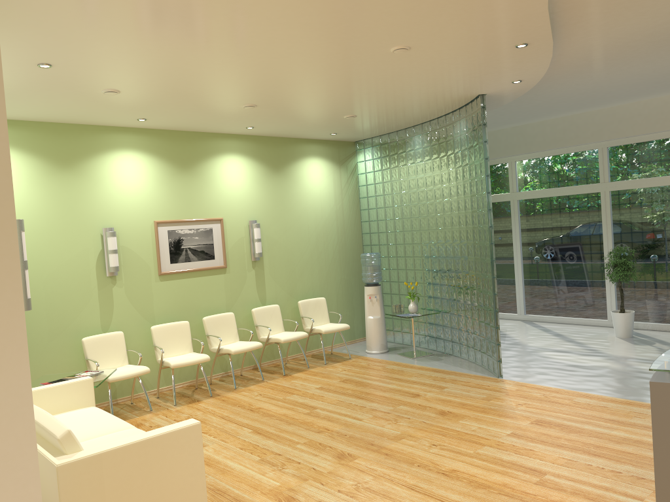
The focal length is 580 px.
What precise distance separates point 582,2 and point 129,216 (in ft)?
17.7

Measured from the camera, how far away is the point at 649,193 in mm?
8854

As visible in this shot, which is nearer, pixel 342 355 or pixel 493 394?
pixel 493 394

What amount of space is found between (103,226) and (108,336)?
1315mm

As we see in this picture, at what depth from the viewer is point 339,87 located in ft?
19.6

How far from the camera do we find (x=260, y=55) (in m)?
4.70

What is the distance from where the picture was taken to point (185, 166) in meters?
7.67

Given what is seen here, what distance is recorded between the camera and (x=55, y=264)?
6.58 metres

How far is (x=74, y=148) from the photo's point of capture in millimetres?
6749

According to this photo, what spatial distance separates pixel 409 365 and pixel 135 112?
4.68 meters

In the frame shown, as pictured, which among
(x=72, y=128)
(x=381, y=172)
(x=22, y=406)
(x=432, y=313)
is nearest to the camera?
(x=22, y=406)

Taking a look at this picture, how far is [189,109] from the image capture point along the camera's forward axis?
645cm

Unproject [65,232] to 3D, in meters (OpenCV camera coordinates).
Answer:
(-3.10, -0.21, 6.66)

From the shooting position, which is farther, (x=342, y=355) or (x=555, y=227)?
(x=555, y=227)

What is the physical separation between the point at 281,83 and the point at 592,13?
9.16ft

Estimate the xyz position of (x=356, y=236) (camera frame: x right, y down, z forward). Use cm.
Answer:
(37, -25, 972)

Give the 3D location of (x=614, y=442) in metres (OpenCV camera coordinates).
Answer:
(2.28, 1.56, 4.73)

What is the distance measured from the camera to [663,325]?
884 centimetres

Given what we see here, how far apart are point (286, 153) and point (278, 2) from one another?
5.14 meters

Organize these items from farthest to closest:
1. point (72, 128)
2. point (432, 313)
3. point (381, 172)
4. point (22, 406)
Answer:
point (381, 172) > point (432, 313) > point (72, 128) > point (22, 406)

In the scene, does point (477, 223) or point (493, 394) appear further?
point (477, 223)

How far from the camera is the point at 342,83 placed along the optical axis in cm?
581

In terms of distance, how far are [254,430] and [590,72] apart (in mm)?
5444
